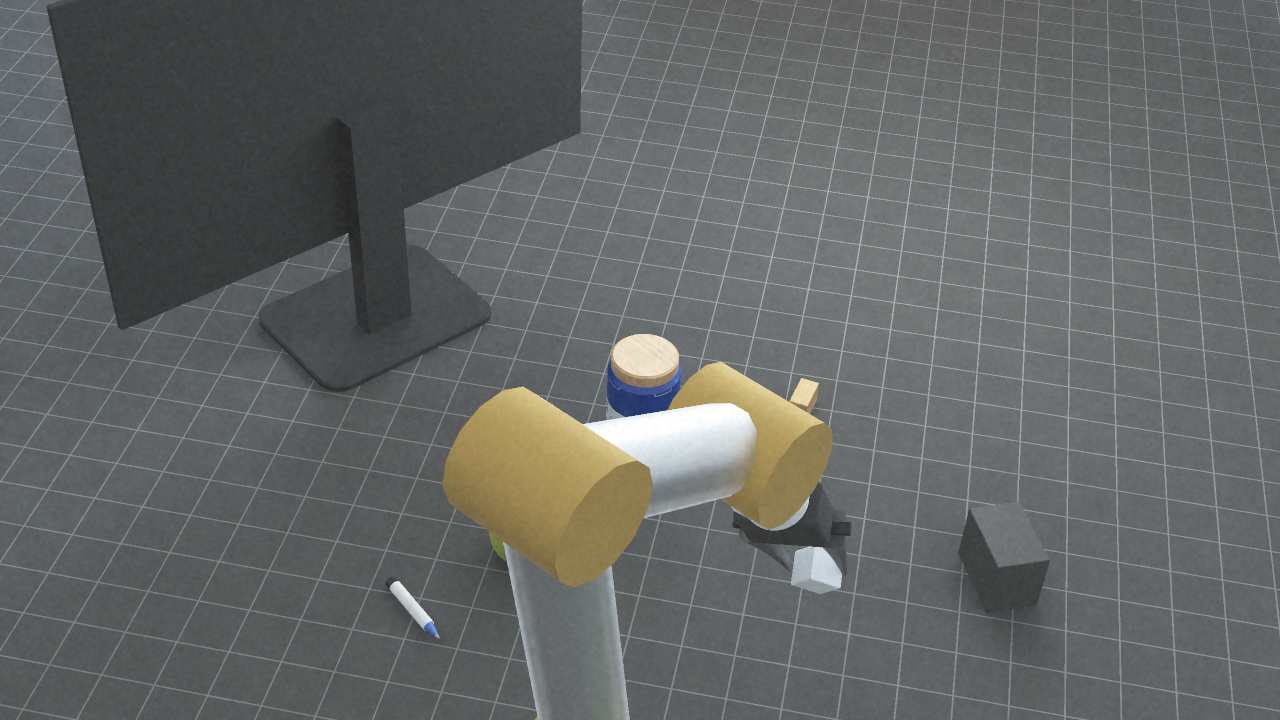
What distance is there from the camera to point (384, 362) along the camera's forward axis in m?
1.798

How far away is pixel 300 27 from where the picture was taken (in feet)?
5.180

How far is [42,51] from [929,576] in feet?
4.645

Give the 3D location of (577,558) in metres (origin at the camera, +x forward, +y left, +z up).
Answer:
(0.984, 0.037, -0.117)

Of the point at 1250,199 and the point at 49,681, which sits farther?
the point at 1250,199

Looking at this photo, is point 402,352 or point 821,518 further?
point 402,352

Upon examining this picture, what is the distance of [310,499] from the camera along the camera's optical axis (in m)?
1.657

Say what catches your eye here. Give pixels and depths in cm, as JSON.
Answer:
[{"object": "marker", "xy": [411, 605], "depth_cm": 154.6}, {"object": "cube", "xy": [815, 571], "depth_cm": 142.7}]

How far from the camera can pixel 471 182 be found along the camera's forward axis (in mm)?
2069

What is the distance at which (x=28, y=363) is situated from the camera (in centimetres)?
179.1

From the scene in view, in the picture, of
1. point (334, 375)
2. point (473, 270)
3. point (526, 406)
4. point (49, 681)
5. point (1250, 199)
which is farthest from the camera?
point (1250, 199)

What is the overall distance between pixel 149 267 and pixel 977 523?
2.730ft

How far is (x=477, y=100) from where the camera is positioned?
70.26 inches

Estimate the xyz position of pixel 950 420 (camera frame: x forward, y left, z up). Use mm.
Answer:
(1777, -331, -65)

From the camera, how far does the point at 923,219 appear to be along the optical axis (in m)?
2.046

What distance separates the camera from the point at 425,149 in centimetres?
177.3

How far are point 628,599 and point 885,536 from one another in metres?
0.269

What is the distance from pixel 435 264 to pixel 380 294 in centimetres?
13.5
